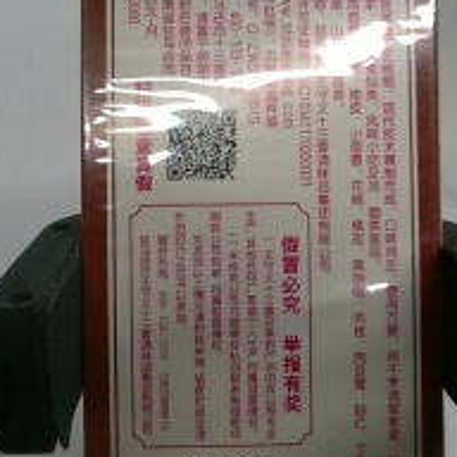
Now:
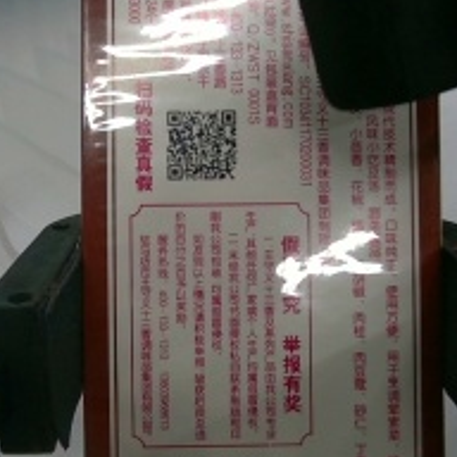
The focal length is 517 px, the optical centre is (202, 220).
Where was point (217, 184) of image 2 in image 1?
moved
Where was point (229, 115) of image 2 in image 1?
moved
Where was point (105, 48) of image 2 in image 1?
moved
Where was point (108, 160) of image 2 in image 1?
moved
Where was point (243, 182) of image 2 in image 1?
moved
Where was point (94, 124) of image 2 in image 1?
moved
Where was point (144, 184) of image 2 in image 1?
moved
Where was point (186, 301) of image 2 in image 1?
moved
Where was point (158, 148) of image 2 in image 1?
moved
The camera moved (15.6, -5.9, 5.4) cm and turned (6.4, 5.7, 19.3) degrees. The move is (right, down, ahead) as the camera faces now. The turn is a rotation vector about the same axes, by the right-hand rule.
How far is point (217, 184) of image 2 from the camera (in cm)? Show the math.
Same point in image 1: it moved, so can't triangulate
Depth ≈ 8.1 cm
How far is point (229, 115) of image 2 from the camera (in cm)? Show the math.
Same point in image 1: it moved, so can't triangulate
Depth ≈ 8.0 cm
